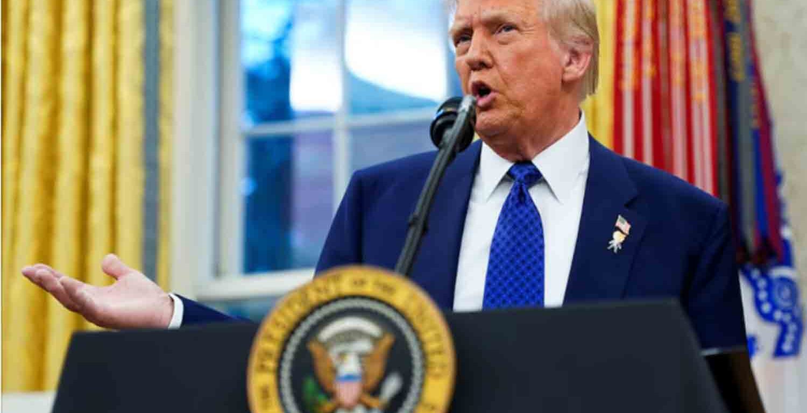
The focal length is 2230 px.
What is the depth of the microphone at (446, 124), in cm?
281.7
